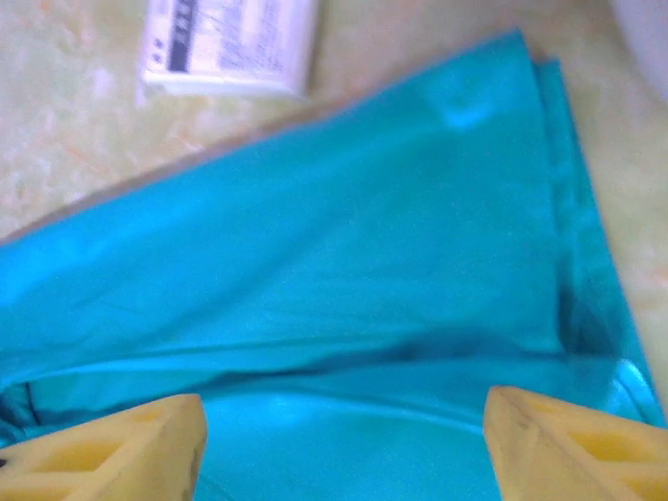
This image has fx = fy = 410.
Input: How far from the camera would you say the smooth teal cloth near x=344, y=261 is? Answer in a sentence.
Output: The distance between the camera and the smooth teal cloth near x=344, y=261 comes out to 0.203 meters.
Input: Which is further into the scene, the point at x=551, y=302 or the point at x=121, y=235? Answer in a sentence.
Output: In this photo, of the point at x=551, y=302 and the point at x=121, y=235, the more distant one is the point at x=121, y=235.
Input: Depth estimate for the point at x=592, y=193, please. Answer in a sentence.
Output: The point at x=592, y=193 appears at a camera distance of 0.163 meters.
